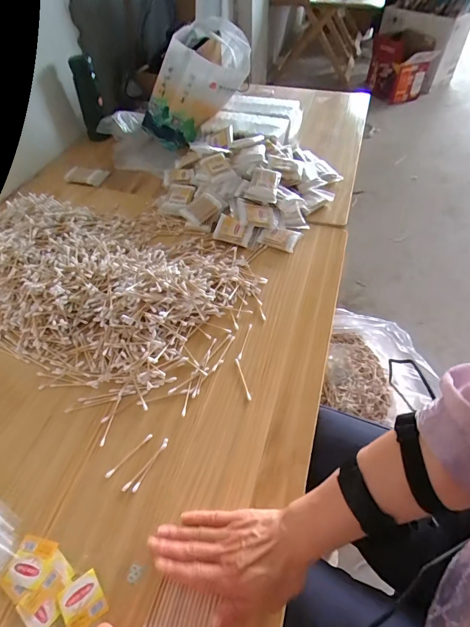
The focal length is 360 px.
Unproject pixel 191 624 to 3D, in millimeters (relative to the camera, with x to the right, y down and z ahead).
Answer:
(-44, 316, 367)

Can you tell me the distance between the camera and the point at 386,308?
143.0cm

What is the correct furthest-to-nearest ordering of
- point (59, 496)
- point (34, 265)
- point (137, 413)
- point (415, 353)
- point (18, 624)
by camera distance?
point (415, 353) → point (34, 265) → point (137, 413) → point (59, 496) → point (18, 624)

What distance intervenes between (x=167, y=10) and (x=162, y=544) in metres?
1.561

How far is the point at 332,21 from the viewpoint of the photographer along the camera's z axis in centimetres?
227.0

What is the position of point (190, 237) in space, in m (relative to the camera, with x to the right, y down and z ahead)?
(-0.096, -0.163, 0.779)

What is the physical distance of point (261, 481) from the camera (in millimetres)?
465

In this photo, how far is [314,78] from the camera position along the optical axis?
2.453 metres

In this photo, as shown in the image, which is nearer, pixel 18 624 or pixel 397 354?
pixel 18 624

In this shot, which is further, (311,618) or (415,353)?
(415,353)

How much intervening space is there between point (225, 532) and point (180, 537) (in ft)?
0.168

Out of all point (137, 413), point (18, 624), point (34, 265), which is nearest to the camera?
point (18, 624)

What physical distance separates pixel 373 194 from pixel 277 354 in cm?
139.1

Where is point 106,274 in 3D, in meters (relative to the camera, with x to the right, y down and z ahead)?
(-0.227, -0.069, 0.637)

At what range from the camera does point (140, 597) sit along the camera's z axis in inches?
15.26

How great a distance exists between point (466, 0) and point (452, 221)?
1179 mm

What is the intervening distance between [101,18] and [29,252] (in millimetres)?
837

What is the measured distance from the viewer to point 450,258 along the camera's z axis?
5.081 feet

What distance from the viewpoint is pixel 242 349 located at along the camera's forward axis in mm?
599

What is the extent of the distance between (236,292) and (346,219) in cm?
32.5

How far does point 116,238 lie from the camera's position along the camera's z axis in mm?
751

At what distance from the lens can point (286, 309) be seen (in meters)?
0.657

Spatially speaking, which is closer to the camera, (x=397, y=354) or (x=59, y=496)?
(x=59, y=496)
